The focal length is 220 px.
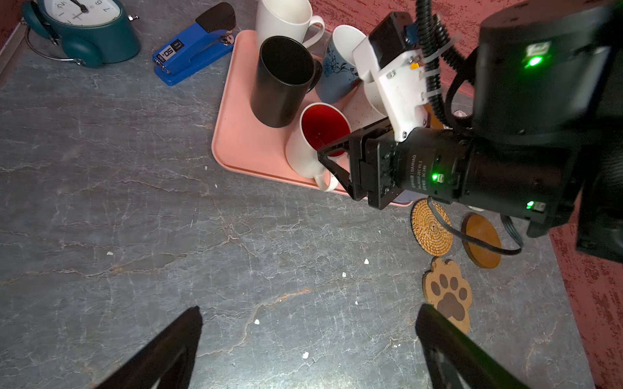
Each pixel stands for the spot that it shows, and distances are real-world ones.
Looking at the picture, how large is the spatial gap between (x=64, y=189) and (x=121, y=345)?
179 mm

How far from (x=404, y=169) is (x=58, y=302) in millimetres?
368

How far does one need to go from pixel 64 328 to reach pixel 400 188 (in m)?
0.367

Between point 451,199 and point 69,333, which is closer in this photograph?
point 451,199

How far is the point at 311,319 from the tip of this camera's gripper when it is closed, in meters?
0.249

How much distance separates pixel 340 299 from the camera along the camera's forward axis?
33.8 cm

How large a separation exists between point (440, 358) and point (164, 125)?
1.245 ft

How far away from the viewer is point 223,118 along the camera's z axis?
1.146 feet

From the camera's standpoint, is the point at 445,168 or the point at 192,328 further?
the point at 445,168

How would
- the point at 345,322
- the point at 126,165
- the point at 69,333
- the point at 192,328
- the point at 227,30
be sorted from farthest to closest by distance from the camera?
the point at 227,30, the point at 345,322, the point at 126,165, the point at 69,333, the point at 192,328

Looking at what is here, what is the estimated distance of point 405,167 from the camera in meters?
0.196

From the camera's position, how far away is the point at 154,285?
0.854ft

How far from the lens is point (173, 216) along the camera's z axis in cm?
28.9

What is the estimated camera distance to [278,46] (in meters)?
0.322

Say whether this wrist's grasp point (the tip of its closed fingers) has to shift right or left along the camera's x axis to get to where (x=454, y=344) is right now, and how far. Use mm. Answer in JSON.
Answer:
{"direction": "right", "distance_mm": 48}

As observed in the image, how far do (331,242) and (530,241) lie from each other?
0.566m

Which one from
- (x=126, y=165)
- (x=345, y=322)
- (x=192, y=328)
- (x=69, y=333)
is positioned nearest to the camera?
(x=192, y=328)

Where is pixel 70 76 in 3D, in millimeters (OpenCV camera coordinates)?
(-317, -144, 291)

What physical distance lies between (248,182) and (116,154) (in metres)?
0.170

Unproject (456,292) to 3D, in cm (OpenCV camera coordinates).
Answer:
(27.7, 17.7, 41.5)

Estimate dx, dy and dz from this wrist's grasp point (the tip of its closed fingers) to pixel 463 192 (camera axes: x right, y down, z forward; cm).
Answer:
(11.9, -5.1, 7.5)

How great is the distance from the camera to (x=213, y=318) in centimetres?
27.2

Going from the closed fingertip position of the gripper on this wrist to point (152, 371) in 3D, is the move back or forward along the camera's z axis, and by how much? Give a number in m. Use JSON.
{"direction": "back", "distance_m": 0.028}

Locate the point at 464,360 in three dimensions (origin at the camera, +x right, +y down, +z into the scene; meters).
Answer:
(0.047, 0.048, 0.067)

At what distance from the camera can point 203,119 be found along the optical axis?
0.341 m

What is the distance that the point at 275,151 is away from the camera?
1.204 ft
